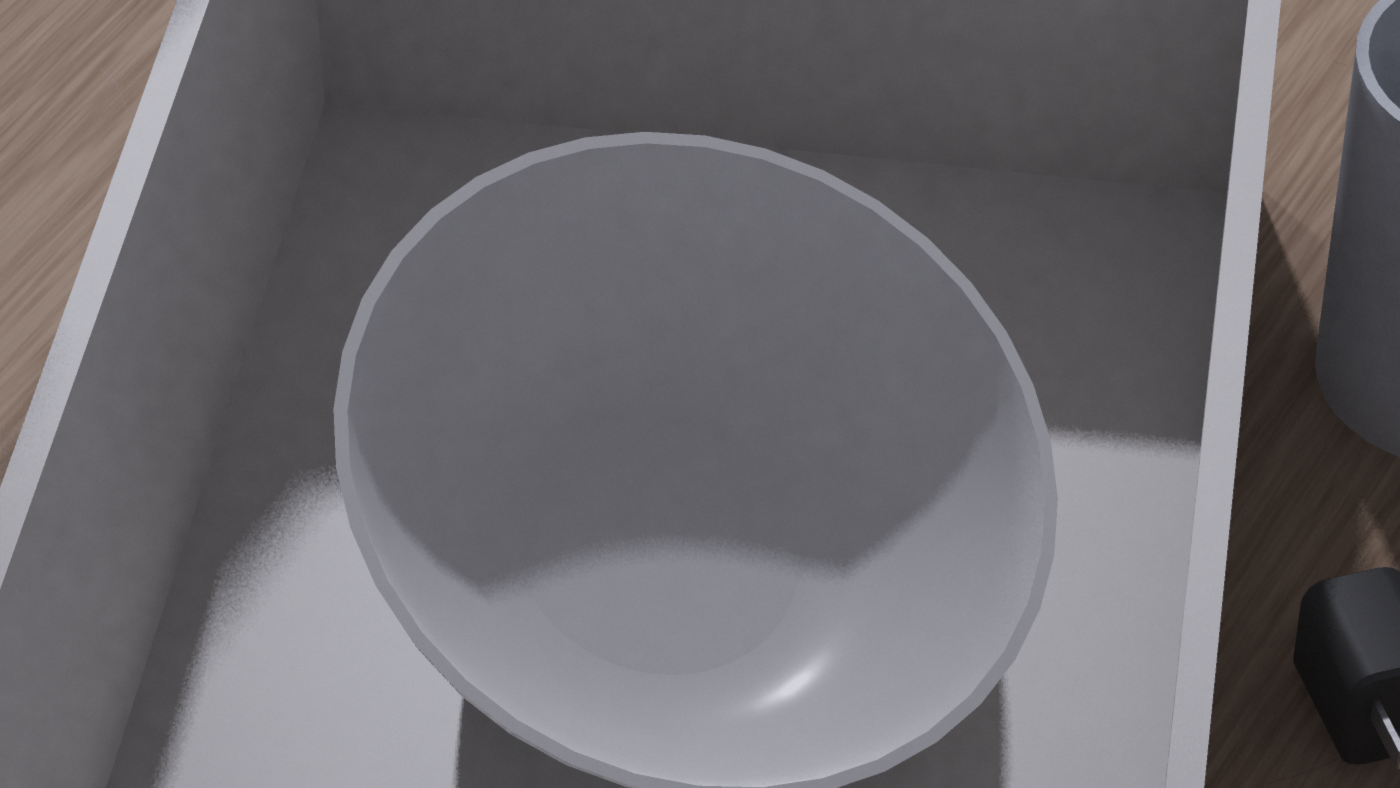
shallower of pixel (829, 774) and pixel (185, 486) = pixel (829, 774)
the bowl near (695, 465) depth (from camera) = 102.0 cm
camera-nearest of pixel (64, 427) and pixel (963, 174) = pixel (64, 427)
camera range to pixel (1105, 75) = 117.5 cm
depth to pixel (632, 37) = 119.0 cm
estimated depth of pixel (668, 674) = 99.4 cm
